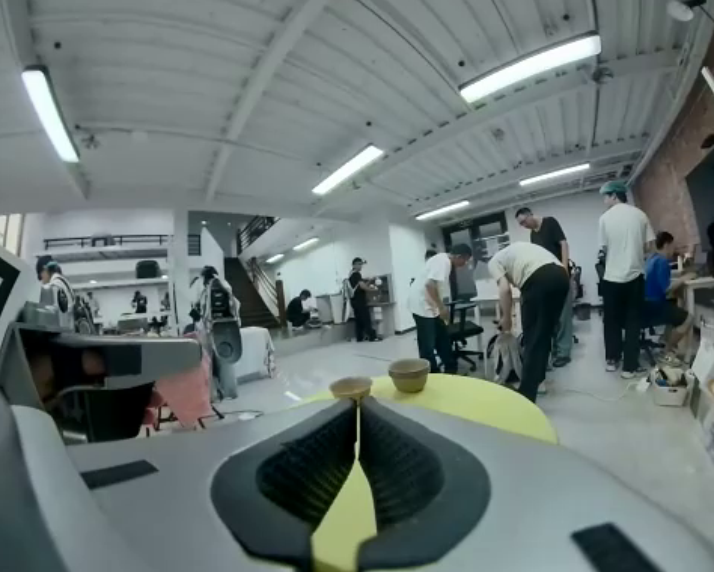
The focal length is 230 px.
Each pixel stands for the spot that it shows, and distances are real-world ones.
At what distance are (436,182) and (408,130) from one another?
1.905 metres

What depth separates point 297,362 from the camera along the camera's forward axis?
3715 millimetres

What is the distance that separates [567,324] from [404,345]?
2573mm

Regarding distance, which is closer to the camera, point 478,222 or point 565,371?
point 565,371

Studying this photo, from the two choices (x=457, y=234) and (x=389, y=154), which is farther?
(x=457, y=234)

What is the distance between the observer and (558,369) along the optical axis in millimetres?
1868

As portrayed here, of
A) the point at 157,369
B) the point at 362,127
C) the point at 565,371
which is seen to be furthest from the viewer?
the point at 362,127

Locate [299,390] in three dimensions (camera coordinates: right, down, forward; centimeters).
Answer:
(-68.2, 123.3, 251.9)

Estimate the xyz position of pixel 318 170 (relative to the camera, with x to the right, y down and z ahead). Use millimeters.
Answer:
(-622, -1866, 3448)

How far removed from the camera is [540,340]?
51.09 inches

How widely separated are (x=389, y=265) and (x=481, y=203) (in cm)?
258.6

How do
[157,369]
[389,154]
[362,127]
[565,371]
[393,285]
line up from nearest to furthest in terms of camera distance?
[157,369], [565,371], [362,127], [389,154], [393,285]

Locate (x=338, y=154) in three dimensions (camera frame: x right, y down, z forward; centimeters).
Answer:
(-27.5, -191.8, 305.2)

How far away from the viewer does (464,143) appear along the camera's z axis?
296.1 centimetres

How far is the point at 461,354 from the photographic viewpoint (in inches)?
101.04

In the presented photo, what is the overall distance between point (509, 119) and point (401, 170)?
1.913 metres

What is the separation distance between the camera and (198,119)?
186.0cm

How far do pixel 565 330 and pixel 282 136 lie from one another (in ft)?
13.023

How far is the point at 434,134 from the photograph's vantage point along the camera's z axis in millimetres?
2631

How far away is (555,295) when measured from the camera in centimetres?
124.6

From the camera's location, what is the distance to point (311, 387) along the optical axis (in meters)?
2.578

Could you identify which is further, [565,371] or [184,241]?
[184,241]

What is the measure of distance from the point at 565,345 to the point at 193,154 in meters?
5.042
